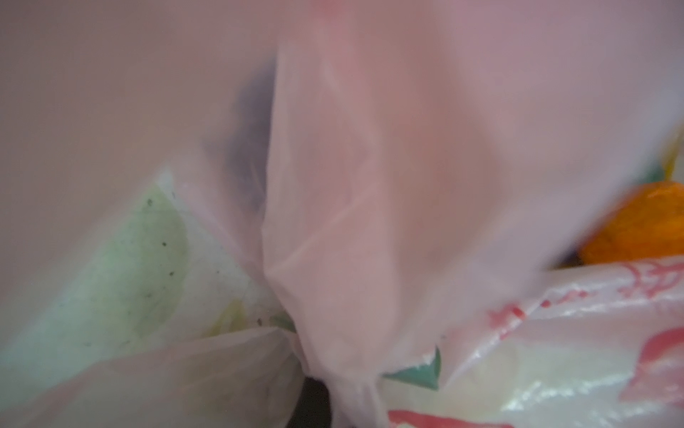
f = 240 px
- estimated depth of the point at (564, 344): 0.076 m
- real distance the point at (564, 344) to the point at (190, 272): 0.125 m
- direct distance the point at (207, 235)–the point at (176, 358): 0.039 m
